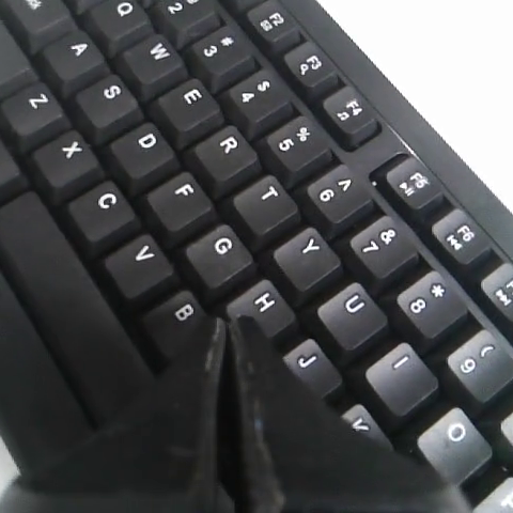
What would it take, sideways and vertically, for the arm to point at the keyboard seen at [109, 173] in cm? left by 3.3 centimetres, up by 3.7 centimetres
Camera-to-keyboard seen at [109, 173] range in cm? about 15.1 centimetres
